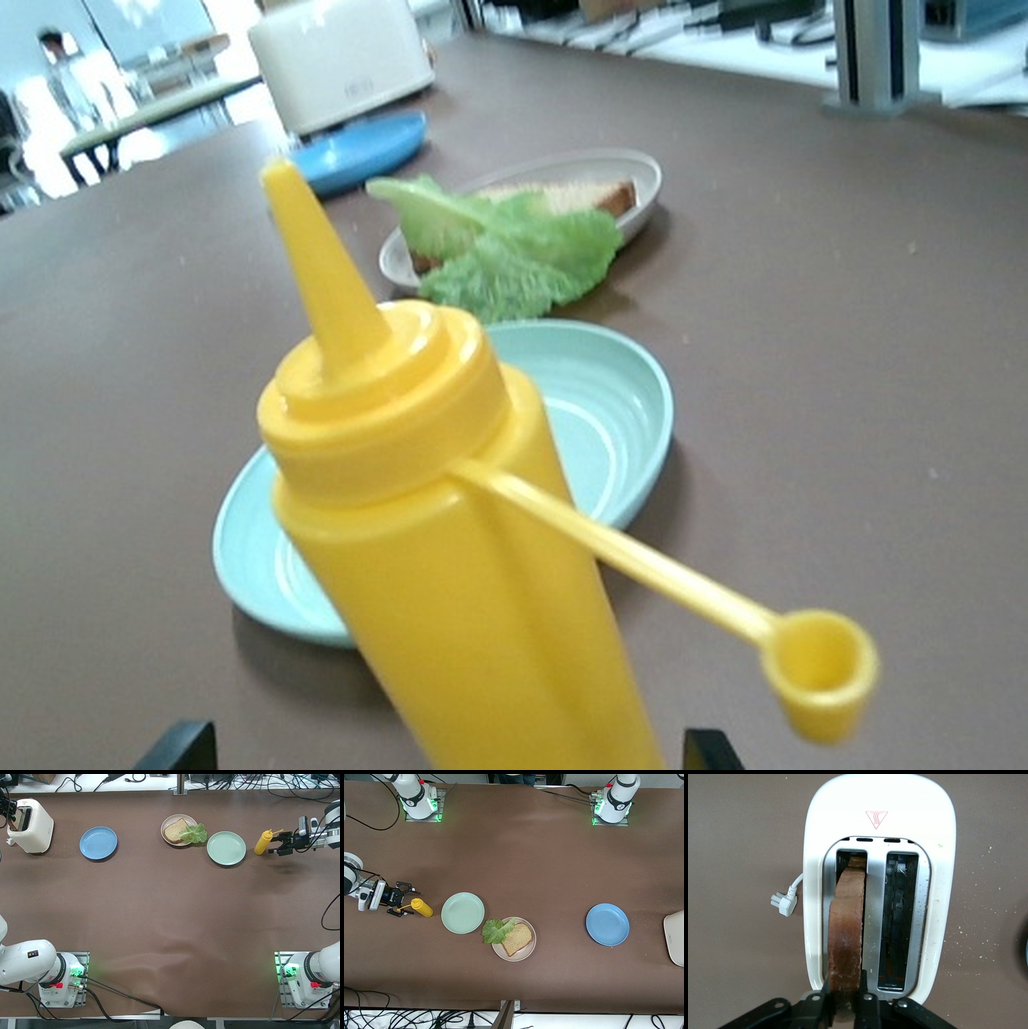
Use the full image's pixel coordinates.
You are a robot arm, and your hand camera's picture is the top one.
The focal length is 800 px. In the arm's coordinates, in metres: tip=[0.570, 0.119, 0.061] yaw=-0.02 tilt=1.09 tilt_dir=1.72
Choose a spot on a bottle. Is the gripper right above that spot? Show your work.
Bottle: at (465, 656)
Spot straight below the gripper: (456, 745)
Error right in the picture ≈ 0.018 m
Error up in the picture ≈ -0.016 m, ignoring height (the point only appears above the landing spot because of the viewpoint)
Picture right, in the arm's axes = (cos(yaw), sin(yaw)) = (cos(-0.02), sin(-0.02)) = (1.000, -0.020)
Picture up, in the arm's axes = (-sin(yaw), cos(yaw)) = (0.020, 1.000)
Move = error right × picture right + error up × picture up = 0.018 × (1.000, -0.020) + (-0.016) × (0.020, 1.000) = (0.018, -0.016) m
New position = tip + move = (0.570, 0.119) + (0.018, -0.016) = (0.588, 0.103) m
Length of the move = √(0.018² + (-0.016)²) = 0.024 m
Lined up (within 0.02 m)? 0.024 ≥ 0.02, so no
